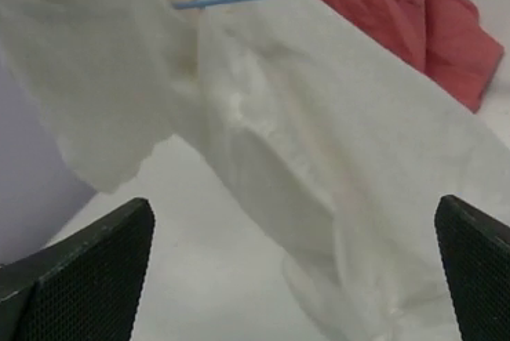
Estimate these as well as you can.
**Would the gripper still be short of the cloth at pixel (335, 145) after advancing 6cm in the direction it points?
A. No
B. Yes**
B

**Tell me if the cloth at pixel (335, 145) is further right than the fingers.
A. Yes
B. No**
A

